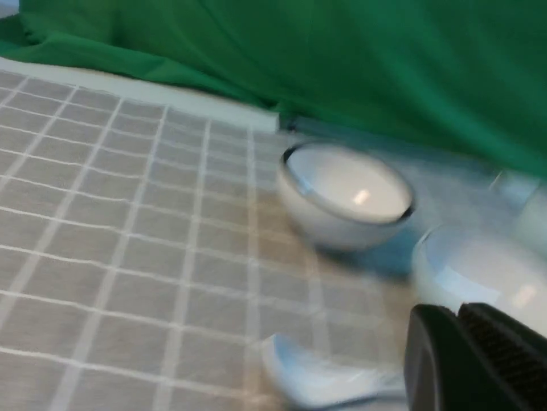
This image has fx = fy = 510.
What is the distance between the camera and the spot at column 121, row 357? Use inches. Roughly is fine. 11 inches
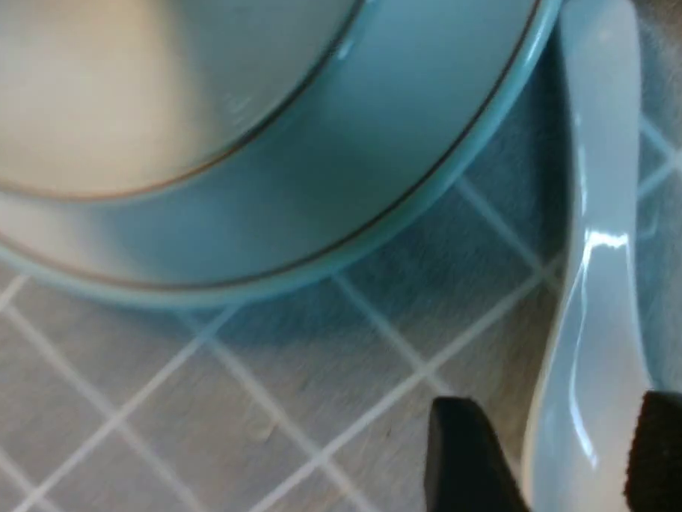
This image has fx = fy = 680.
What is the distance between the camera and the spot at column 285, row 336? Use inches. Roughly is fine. 7 inches
